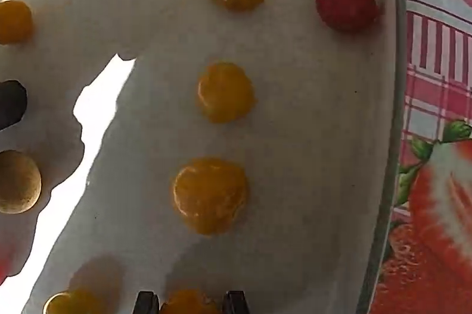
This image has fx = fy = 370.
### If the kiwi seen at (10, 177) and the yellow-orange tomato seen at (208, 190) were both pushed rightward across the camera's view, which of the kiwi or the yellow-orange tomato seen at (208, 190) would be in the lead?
the yellow-orange tomato

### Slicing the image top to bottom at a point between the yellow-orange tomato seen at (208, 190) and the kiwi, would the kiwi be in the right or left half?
left

